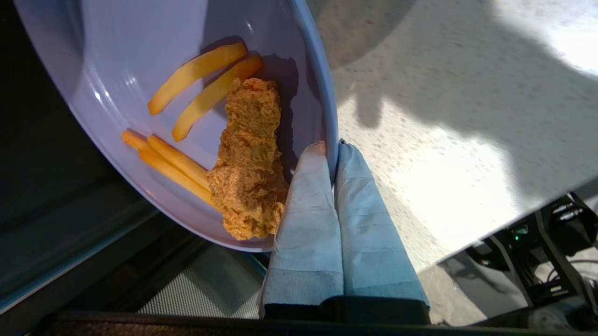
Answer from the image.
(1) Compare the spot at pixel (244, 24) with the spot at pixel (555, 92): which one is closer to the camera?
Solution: The spot at pixel (244, 24).
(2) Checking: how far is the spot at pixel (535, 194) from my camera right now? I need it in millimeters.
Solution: Approx. 219 mm.
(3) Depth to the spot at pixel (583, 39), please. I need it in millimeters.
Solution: Approx. 171 mm.
